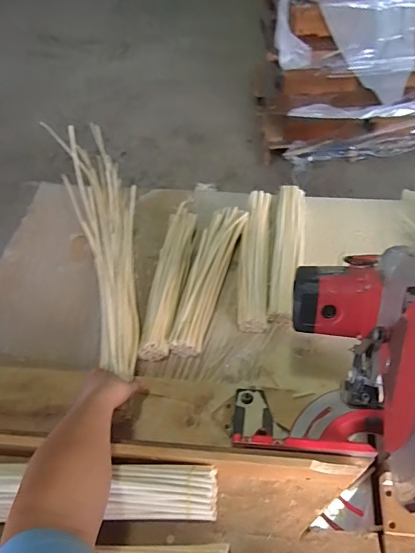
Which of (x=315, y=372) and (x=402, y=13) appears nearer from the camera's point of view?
(x=315, y=372)

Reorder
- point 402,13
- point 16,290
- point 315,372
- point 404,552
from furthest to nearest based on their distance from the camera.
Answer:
point 402,13, point 16,290, point 315,372, point 404,552

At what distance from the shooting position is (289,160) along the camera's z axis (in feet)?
7.842

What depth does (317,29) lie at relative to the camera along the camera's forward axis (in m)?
1.908

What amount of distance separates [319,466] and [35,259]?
2.638ft

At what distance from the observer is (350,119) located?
7.349 feet

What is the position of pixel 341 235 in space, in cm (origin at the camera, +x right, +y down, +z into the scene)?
(32.9, -9.8, 102.3)

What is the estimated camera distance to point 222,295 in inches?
36.34

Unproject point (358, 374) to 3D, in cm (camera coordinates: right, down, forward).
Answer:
(23.1, 15.1, 61.2)

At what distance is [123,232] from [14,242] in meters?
0.289

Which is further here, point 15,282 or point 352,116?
point 352,116

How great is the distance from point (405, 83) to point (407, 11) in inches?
12.50

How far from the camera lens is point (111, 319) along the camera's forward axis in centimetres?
83.1

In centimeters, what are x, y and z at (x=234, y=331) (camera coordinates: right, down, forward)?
(5.8, 11.7, 87.4)

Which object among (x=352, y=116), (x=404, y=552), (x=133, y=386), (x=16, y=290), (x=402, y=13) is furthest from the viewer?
(x=352, y=116)

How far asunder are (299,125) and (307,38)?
450 mm

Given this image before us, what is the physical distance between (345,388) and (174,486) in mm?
313

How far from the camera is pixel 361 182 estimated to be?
2288 mm

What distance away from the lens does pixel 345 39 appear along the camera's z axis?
6.378ft

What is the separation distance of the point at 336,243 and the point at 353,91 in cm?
144.8

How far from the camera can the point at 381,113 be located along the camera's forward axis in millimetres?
2195

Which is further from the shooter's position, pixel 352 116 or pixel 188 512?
pixel 352 116

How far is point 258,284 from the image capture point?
0.883 meters
